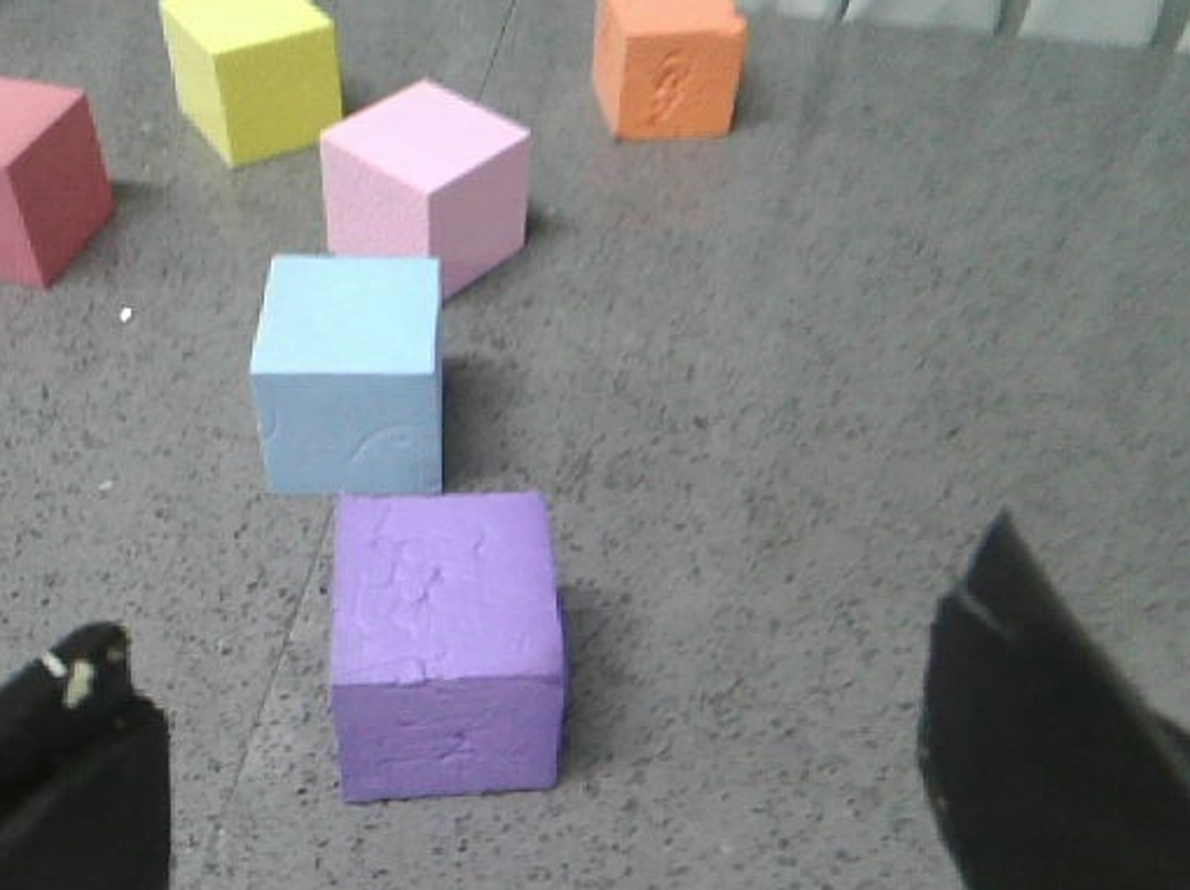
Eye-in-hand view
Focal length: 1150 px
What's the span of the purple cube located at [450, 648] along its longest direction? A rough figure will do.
8cm

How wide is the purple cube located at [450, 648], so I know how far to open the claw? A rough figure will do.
6cm

